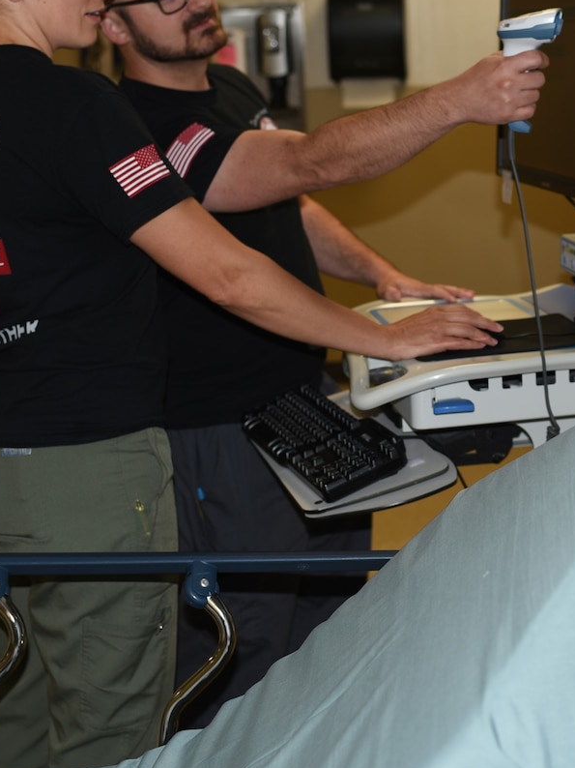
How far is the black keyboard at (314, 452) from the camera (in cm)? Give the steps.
Edge pixels: (243, 422), (406, 462)
Real size ≈ 27.7 cm
Size in pixels = √((406 - 243)² + (462 - 422)²) = 168 px
Focal length ≈ 1130 px
Distance from the camera = focal length · real size / size in pixels = 1130 · 27.7 / 168 = 186.3 cm
